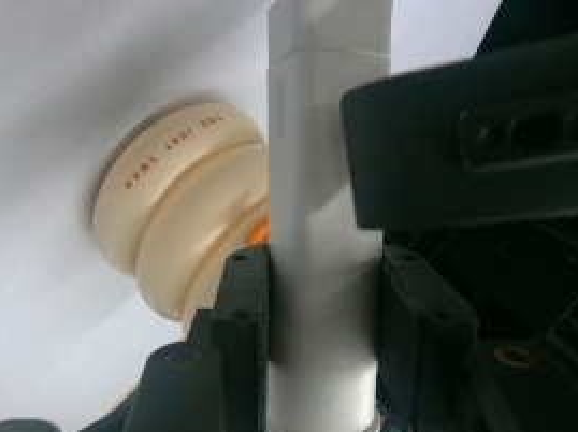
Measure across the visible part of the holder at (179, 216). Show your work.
Real size ≈ 9.1 cm
Edges: (135, 276), (239, 110)
Size in pixels = √((239 − 135)² + (276 − 110)²) = 196 px
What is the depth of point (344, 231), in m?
0.081
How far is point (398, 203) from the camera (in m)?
0.070
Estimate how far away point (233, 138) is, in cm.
20.9
